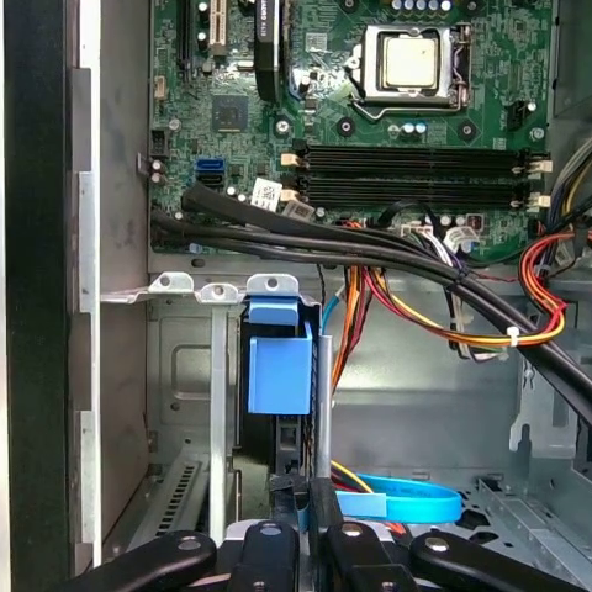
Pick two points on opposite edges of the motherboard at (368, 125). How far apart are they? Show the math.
Actual size ~ 24.5 cm
Edges: (152, 119), (546, 130)
Size in the image = sqrt((546 - 152)**2 + (130 - 119)**2) = 394 px
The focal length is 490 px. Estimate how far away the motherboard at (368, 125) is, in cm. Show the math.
Distance from the camera = focal length * actual size / size in the image = 490 * 24.5 / 394 = 30.5 cm
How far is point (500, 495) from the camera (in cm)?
31.0
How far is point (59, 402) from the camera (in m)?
0.149
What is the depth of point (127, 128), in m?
0.254
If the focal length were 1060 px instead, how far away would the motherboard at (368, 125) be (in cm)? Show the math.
Distance from the camera = focal length * actual size / size in the image = 1060 * 24.5 / 394 = 65.9 cm
